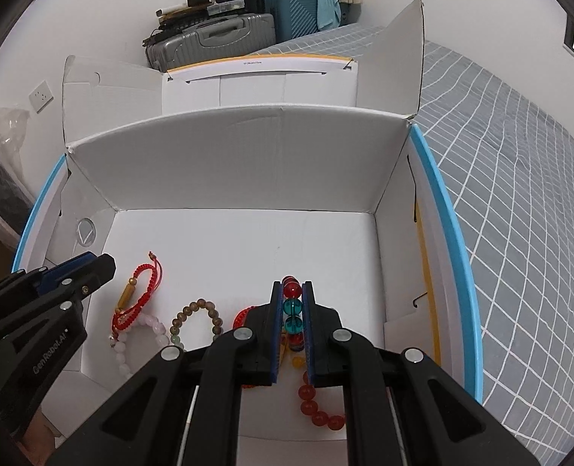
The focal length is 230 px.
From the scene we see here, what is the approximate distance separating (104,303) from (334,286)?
0.822 feet

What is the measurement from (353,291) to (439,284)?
100 mm

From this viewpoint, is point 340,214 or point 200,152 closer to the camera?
point 200,152

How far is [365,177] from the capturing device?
188 millimetres

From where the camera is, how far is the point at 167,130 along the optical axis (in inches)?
6.04

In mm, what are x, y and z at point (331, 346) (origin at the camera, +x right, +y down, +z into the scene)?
(15, 39, 72)

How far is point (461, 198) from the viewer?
0.247m

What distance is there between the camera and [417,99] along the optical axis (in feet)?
0.413

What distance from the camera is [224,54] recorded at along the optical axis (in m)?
0.584

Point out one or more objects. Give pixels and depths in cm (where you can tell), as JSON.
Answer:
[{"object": "white box", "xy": [231, 167], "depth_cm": 19.0}, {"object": "multicolored bracelet", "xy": [292, 307]}]

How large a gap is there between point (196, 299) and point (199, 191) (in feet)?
0.345

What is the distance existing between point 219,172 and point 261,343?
16.0 centimetres

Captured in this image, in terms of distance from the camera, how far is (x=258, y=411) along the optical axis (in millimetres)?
146

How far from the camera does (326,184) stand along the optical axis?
0.203 meters

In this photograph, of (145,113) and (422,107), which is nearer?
(145,113)

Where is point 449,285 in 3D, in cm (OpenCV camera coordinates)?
(7.8, 2.6, 9.0)

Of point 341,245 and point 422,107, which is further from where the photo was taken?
point 422,107

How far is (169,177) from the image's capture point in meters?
0.202
